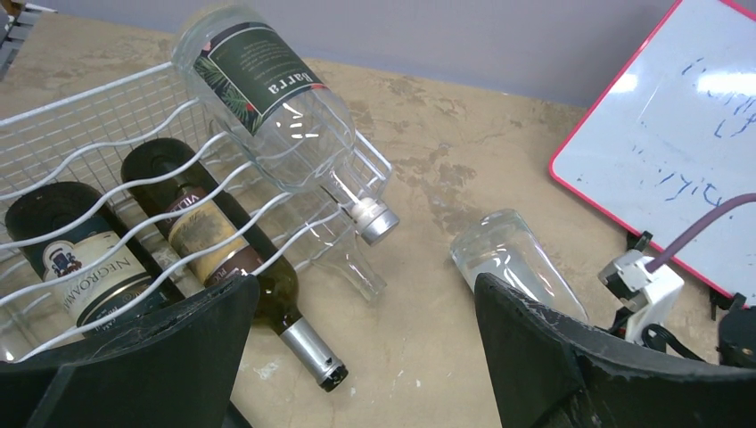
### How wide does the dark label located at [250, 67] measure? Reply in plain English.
71 millimeters

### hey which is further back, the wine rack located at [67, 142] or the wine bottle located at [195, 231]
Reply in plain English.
The wine rack, I'd say.

